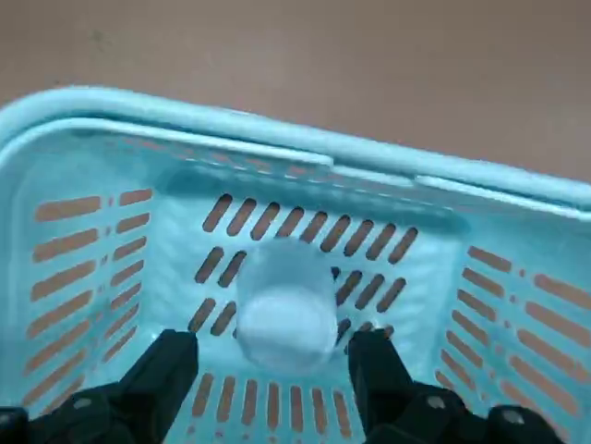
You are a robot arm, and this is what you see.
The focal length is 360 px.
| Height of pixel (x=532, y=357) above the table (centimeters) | 9.3 |
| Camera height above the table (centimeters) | 27.2 |
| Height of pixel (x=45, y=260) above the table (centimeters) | 11.8 |
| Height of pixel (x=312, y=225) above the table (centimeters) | 0.0 |
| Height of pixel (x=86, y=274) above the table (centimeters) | 8.5 |
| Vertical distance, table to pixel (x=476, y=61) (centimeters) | 0.0 |
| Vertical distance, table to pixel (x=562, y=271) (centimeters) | 9.9 |
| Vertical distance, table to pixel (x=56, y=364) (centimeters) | 10.4 |
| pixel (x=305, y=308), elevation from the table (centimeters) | 8.3 |
